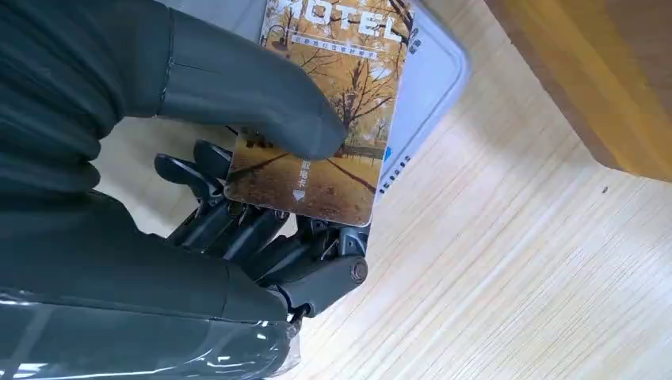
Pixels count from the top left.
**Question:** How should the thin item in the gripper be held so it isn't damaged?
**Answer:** Gently, without bending it

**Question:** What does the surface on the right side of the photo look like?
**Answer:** It is pale with fine, streaky lines like wood grain.

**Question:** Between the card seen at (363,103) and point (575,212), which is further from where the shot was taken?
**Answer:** point (575,212)

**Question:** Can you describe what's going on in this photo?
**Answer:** A black robotic hand is holding a card printed with an autumn scene and the word MOTEL. Behind the card is a pale grey object with rounded corners, resting on a light wood-grain surface. Part of a brown wooden object shows in the upper right corner.

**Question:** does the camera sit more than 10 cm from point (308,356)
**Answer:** Yes

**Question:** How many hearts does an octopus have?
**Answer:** Three

